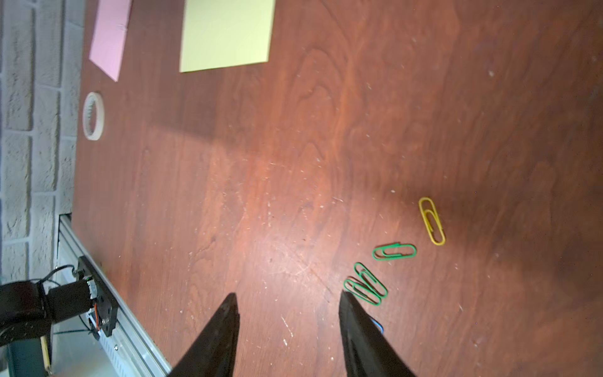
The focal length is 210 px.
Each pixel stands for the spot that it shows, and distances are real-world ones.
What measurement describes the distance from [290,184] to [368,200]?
6.9 cm

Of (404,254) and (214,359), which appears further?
(404,254)

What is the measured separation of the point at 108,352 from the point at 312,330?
1.583 ft

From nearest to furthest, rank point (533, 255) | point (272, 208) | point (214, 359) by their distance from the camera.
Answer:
point (214, 359), point (533, 255), point (272, 208)

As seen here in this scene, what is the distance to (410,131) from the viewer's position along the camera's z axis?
0.14 m

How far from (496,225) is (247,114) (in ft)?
0.68

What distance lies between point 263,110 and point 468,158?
16.4 centimetres

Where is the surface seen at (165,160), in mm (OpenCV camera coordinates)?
(-179, -33, 303)

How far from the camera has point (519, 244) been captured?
11.5cm

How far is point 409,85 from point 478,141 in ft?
0.17

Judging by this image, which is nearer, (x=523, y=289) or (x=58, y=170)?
(x=523, y=289)

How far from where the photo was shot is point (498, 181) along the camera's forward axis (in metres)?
0.12

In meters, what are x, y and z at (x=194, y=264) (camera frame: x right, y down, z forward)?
(-0.123, 0.094, 0.270)

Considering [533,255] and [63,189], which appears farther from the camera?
[63,189]

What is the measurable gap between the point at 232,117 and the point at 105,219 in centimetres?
38.5

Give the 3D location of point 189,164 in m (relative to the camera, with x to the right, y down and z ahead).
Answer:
(-0.131, -0.025, 0.273)

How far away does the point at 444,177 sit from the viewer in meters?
0.13

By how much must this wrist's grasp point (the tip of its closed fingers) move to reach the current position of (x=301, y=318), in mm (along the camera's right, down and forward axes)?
(9, 60, 93)

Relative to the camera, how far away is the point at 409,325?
14.4 cm

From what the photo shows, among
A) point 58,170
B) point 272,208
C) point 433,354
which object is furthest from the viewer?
point 58,170

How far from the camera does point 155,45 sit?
312 mm

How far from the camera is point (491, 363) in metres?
0.12

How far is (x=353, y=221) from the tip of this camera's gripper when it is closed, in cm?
8.6

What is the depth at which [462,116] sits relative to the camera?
0.417ft

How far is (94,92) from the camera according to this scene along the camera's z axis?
0.43 meters

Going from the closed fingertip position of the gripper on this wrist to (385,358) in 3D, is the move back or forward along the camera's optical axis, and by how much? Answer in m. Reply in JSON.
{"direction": "back", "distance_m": 0.037}

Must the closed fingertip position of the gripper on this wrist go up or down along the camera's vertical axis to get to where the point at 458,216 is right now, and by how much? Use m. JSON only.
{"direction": "up", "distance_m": 0.033}
